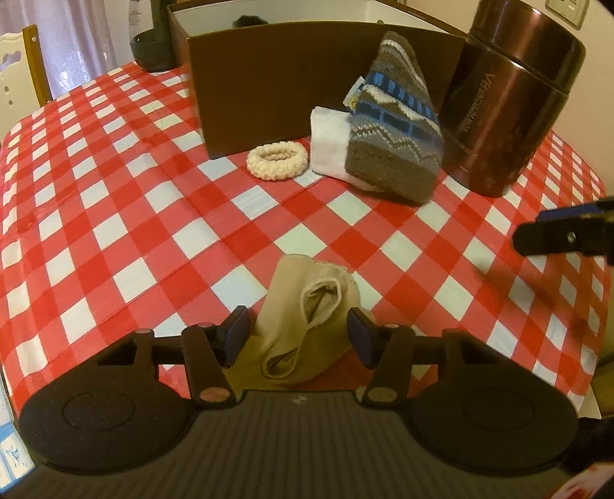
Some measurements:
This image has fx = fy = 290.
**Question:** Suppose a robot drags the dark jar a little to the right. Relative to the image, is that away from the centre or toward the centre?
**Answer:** toward the centre

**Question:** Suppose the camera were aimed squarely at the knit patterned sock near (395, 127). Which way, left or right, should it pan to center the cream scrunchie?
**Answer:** left

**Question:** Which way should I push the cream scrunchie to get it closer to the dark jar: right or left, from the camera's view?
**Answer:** left

